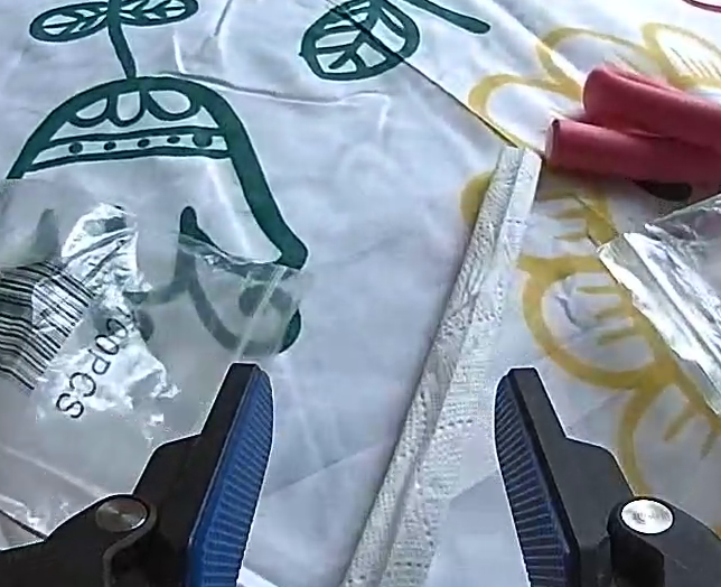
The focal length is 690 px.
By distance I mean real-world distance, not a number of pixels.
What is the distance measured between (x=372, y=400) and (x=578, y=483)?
3.18 inches

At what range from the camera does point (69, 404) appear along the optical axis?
146 millimetres

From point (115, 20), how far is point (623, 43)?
207mm

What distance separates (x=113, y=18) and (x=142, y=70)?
4.3 cm

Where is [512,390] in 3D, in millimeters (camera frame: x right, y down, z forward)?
(25, 16, 111)

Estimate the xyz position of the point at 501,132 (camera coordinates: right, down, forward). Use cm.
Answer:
(4.6, -5.2, 21.7)

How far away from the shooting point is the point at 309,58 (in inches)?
9.37

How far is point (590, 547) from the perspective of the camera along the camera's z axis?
0.075m

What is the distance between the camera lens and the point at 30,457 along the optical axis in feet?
0.483

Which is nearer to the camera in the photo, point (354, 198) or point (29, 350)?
point (29, 350)

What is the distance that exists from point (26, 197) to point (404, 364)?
12.5 centimetres

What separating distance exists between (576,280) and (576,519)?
115mm

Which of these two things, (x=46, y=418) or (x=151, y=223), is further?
(x=151, y=223)

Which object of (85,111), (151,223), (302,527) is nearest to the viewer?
(302,527)

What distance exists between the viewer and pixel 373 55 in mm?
241

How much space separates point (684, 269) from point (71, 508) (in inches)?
6.39

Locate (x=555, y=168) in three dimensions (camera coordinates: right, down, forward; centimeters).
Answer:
(6.2, -3.9, 21.0)

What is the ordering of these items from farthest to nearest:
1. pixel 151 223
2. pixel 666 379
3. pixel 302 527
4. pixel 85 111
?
pixel 85 111 > pixel 151 223 > pixel 666 379 > pixel 302 527

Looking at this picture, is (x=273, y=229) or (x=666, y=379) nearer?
(x=666, y=379)

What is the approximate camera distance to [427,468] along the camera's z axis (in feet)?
0.499

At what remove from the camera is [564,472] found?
0.089 metres

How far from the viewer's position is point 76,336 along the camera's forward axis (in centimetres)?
15.3

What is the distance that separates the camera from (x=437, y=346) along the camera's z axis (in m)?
0.172
